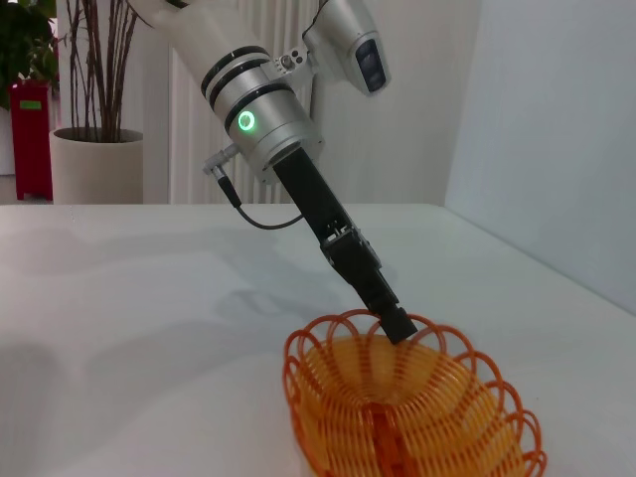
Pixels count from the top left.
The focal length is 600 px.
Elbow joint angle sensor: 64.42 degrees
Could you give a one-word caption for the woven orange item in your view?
Basket
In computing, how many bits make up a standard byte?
Eight bits
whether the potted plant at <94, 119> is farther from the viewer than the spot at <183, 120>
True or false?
True
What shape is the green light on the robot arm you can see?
A ring
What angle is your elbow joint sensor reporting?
64.42 degrees
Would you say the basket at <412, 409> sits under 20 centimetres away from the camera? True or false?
False
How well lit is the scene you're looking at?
It is brightly and fairly evenly lit, with only soft shadows.
